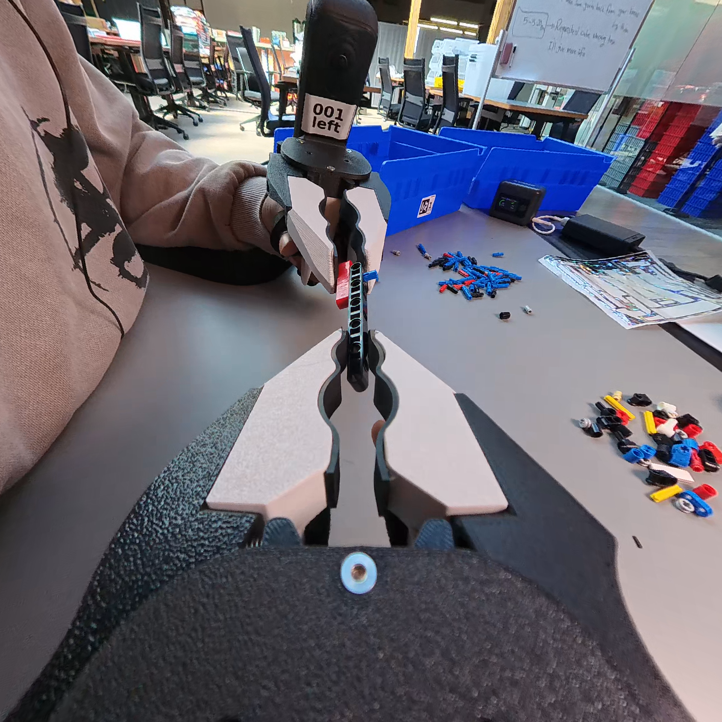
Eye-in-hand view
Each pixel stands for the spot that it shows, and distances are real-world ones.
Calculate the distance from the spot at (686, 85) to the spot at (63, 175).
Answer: 567.8 centimeters
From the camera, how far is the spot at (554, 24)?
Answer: 207.8 centimeters
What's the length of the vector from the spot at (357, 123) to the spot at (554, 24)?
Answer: 171.3 centimeters
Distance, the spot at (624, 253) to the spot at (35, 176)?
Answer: 67.5 centimeters
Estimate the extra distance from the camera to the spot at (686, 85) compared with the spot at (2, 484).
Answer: 317.4 centimeters
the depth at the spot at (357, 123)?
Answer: 311.5 centimeters
